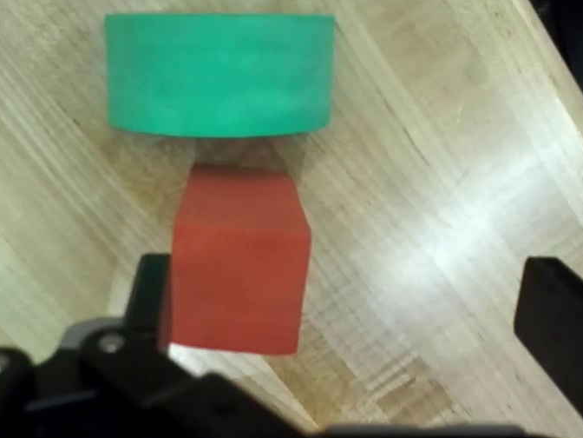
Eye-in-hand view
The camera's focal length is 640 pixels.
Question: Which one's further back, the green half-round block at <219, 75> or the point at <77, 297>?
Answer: The point at <77, 297> is the more distant one.

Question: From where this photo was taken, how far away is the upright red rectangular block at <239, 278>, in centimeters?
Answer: Depth: 17.1 cm.

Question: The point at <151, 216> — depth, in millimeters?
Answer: The point at <151, 216> sits about 245 mm away.

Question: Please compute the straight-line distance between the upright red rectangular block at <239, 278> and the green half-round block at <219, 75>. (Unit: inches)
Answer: Best guess: 2.5 in.

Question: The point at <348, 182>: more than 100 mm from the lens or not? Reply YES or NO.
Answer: YES.

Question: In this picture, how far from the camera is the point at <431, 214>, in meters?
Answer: 0.253 m or so.

